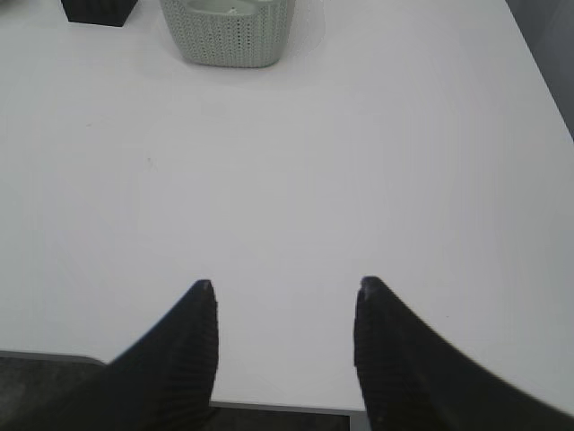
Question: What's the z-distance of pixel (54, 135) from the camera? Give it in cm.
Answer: Estimated at 45.1 cm.

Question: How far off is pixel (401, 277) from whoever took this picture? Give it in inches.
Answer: It's about 14.7 in away.

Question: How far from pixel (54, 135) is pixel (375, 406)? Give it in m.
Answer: roughly 0.449 m

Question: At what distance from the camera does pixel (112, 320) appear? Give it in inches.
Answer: Around 13.4 in.

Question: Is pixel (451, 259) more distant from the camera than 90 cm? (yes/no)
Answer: No

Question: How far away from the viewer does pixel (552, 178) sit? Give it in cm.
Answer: Close to 44.8 cm.

